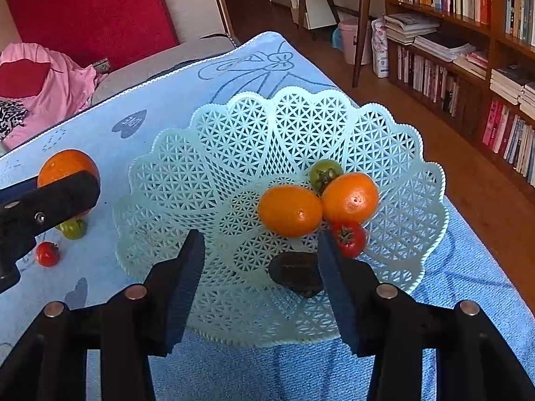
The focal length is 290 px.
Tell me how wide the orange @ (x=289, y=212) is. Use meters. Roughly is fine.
0.04
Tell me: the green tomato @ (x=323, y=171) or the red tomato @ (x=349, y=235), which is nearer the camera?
red tomato
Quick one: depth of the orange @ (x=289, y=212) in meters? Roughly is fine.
0.19
